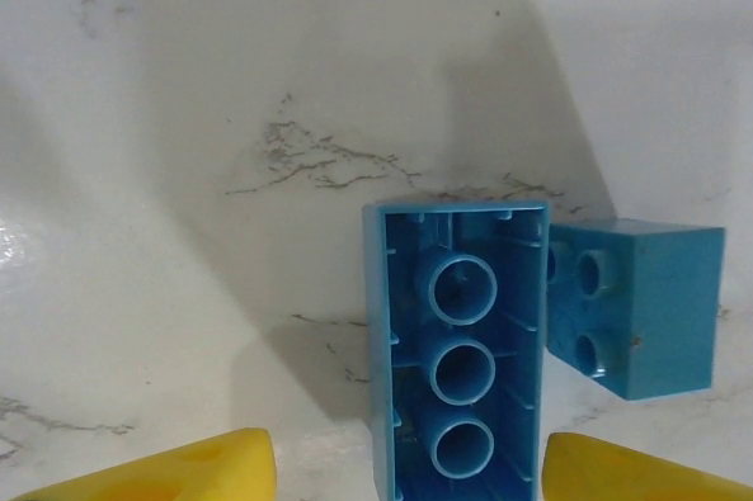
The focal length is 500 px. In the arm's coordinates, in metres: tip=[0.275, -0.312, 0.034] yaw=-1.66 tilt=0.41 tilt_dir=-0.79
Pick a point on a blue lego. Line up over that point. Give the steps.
Blue lego: pixel (460, 362)
Spot straight below the gripper: (406, 450)
Gap right in the image ≈ 0.012 m
Gap up in the image ≈ 0.016 m
Image right, in the arm's axes = (cos(yaw), sin(yaw)) = (cos(-1.66), sin(-1.66)) = (-0.089, -0.996)
Image up, in the arm's axes = (-sin(yaw), cos(yaw)) = (0.996, -0.089)
Move = gap right * image right + gap up * image up = 0.012 * (-0.089, -0.996) + 0.016 * (0.996, -0.089) = (0.015, -0.013) m
New position = tip + move = (0.275, -0.312) + (0.015, -0.013) = (0.290, -0.325) m
Length of the move = sqrt(0.015^2 + (-0.013)^2) = 0.01985 m
Lined up to begin with (within 0.02 m)? 0.01985 < 0.02, so yes
